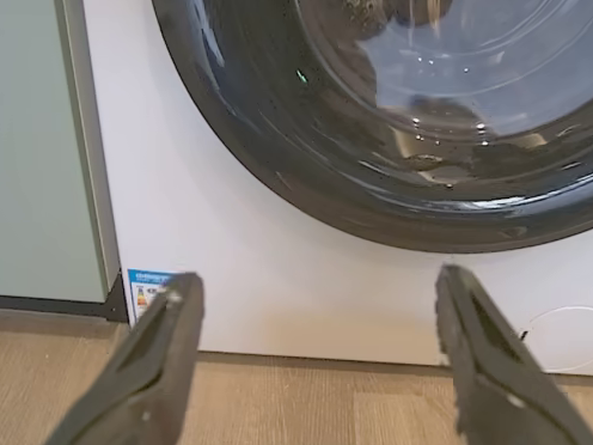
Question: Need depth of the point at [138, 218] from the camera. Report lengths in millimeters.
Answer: Approximately 575 mm

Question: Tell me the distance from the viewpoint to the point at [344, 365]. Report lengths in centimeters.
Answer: Approximately 71.8 cm

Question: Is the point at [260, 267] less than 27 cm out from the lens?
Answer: No

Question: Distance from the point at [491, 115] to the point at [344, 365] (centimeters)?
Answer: Approximately 36.7 cm

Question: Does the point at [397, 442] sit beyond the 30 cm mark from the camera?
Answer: Yes

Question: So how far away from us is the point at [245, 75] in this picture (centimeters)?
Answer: Approximately 45.9 cm

